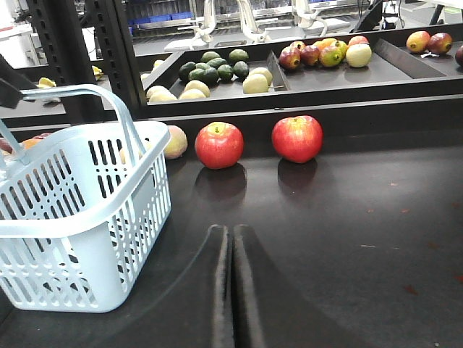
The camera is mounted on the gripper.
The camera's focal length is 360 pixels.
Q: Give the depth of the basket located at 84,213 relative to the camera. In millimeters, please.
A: approximately 345 mm
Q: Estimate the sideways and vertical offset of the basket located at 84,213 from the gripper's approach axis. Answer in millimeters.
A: 136 mm to the left / 97 mm down
